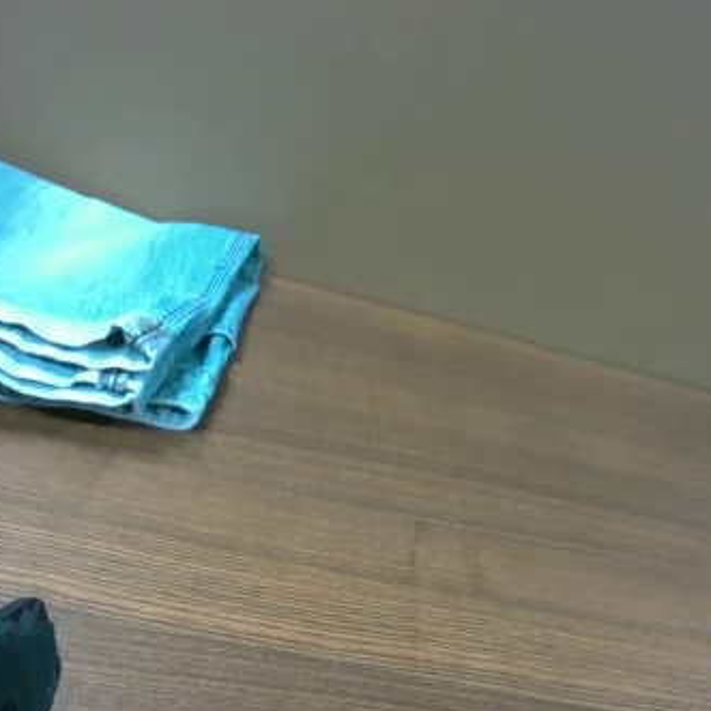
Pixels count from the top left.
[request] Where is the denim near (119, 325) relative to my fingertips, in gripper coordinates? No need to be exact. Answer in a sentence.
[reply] It's 0.14 meters left, 0.06 meters down and 0.26 meters forward in the gripper's frame.
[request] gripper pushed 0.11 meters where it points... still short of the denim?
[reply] Yes.
